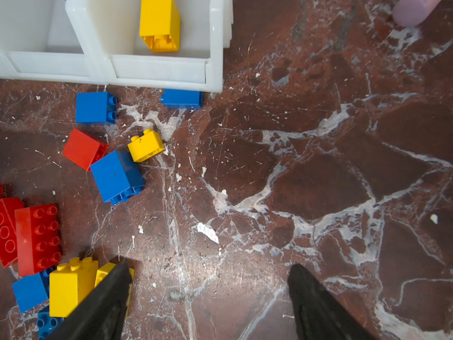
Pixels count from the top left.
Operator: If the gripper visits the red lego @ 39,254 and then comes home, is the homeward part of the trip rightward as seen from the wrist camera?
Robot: Yes.
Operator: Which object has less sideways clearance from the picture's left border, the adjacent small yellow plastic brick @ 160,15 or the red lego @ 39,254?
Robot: The red lego.
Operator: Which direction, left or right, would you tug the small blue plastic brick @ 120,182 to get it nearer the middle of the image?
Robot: Right.
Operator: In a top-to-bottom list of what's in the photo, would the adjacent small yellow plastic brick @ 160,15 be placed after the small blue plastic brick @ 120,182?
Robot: No.
